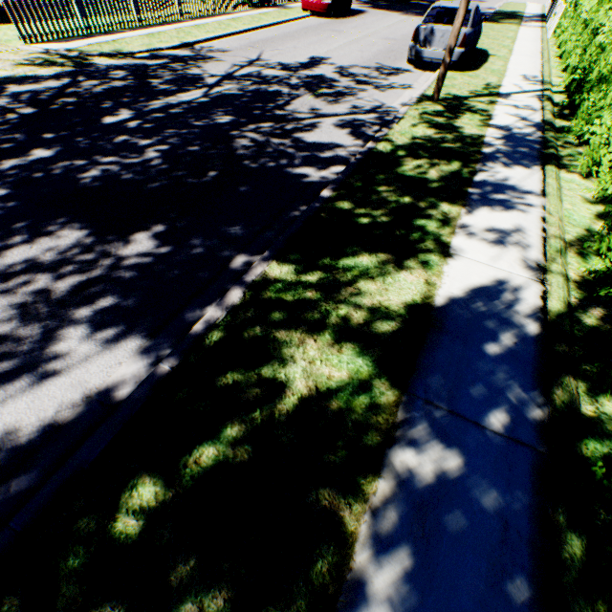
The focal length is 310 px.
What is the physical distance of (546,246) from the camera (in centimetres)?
427

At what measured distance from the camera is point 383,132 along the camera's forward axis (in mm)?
6641

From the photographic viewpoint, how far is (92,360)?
9.59 feet

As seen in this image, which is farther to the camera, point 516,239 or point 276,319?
point 516,239

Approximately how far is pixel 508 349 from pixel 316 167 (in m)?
4.38

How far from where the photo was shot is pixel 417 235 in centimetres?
427

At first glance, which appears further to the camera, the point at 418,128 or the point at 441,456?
the point at 418,128

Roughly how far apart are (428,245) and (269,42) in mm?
13406

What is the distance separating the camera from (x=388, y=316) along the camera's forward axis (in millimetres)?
3299

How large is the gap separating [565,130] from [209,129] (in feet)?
27.1

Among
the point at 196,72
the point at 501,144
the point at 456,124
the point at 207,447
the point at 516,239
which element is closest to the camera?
the point at 207,447

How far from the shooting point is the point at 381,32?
15.4m

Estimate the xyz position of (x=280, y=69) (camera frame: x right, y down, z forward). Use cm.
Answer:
(-82, -767, 991)

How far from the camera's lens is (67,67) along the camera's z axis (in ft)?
28.9

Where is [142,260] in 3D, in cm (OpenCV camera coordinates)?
(-205, -57, 385)

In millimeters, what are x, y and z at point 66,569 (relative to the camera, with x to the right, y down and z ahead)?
(-1472, 1619, 1881)

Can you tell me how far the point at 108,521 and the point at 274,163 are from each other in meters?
5.52

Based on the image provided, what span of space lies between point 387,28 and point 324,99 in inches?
503

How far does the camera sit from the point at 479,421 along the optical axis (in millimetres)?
2613

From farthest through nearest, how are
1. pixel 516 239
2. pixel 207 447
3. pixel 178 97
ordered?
1. pixel 178 97
2. pixel 516 239
3. pixel 207 447

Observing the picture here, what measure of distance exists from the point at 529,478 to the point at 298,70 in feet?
39.2

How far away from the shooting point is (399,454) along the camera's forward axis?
241 cm
